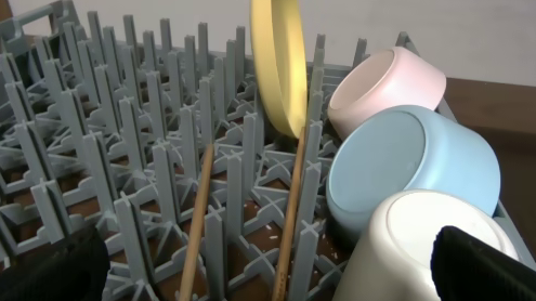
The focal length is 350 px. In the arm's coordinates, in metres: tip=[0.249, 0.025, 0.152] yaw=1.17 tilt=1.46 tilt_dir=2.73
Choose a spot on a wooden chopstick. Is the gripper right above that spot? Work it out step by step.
Wooden chopstick: pixel (282, 290)
Going straight down, the gripper lands: below the picture
Gap right in the picture ≈ 0.020 m
Gap up in the picture ≈ 0.070 m
Picture right, in the arm's axes = (cos(yaw), sin(yaw)) = (cos(1.17), sin(1.17)) = (0.390, 0.921)
Picture up, in the arm's axes = (-sin(yaw), cos(yaw)) = (-0.921, 0.390)
Move = gap right × picture right + gap up × picture up = 0.020 × (0.390, 0.921) + 0.070 × (-0.921, 0.390) = (-0.057, 0.046) m
Target = tip + move = (0.249, 0.025) + (-0.057, 0.046) = (0.192, 0.071) m
Distance to move = √((-0.057)² + 0.046²) = 0.073 m
Lined up (within 0.02 m)? 0.073 ≥ 0.02, so no
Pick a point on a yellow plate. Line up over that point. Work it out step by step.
Yellow plate: pixel (273, 79)
Going straight down, the gripper lands: below the picture
Gap right in the picture ≈ 0.011 m
Gap up in the picture ≈ 0.196 m
Picture right, in the arm's axes = (cos(yaw), sin(yaw)) = (cos(1.17), sin(1.17)) = (0.390, 0.921)
Picture up, in the arm's axes = (-sin(yaw), cos(yaw)) = (-0.921, 0.390)
Move = gap right × picture right + gap up × picture up = 0.011 × (0.390, 0.921) + 0.196 × (-0.921, 0.390) = (-0.176, 0.087) m
Target = tip + move = (0.249, 0.025) + (-0.176, 0.087) = (0.073, 0.112) m
Distance to move = √((-0.176)² + 0.087²) = 0.196 m
Lined up before moving (within 0.02 m)? 0.196 ≥ 0.02, so no
